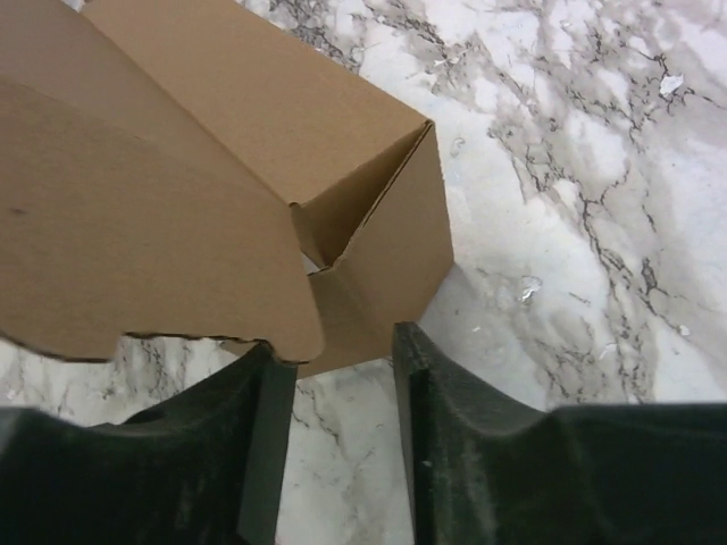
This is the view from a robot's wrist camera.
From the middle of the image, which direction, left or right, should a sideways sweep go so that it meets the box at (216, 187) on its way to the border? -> left
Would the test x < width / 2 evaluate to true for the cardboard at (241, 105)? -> yes
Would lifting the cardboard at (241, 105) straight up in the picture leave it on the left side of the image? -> yes
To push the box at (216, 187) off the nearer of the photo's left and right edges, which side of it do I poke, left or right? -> right
